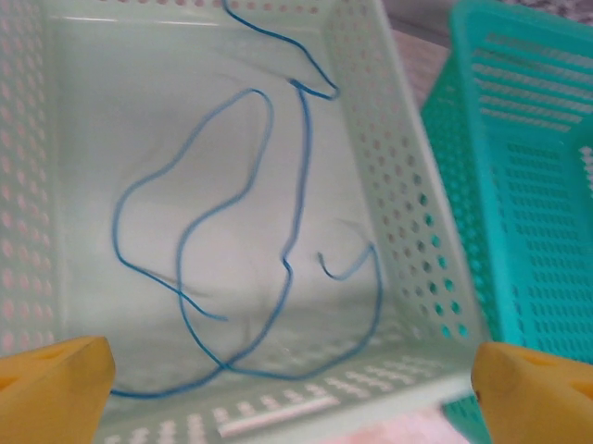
<question>Which side of the photo is the teal basket at (507, 113) on, left or right?</question>
<answer>right</answer>
<question>Want the white basket at (107, 82) farther from the image centre? Push it from which side, right or left?</question>
<answer>right</answer>
<question>A card covers exactly one half of the image, right or left. Which half must it be if the part of the white basket at (107, 82) is showing?</question>
<answer>right</answer>
